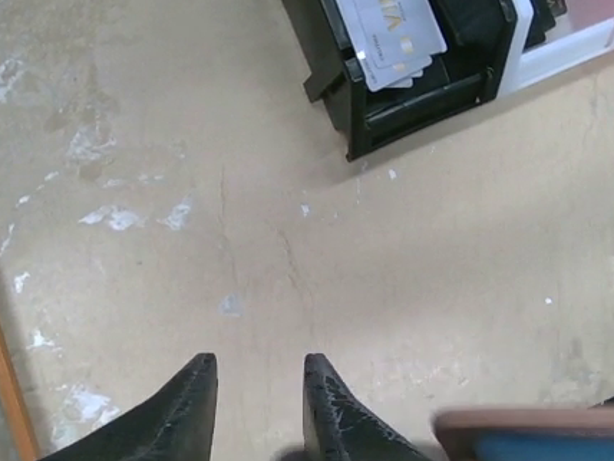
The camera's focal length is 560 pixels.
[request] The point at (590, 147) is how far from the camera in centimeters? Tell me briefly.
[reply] Close to 46.4 cm.
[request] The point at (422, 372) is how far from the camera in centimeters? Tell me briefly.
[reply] Looks like 41.4 cm.
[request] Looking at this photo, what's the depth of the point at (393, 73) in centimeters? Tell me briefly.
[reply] Close to 39.5 cm.
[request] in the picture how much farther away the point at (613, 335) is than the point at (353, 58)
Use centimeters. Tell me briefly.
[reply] Around 13.4 cm, I think.
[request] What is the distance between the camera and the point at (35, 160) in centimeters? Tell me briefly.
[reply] Looks like 35.2 cm.
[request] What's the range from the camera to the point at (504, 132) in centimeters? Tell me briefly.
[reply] It's roughly 44.3 cm from the lens.
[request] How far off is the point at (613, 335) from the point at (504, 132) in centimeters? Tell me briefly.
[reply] The distance is about 19.2 cm.
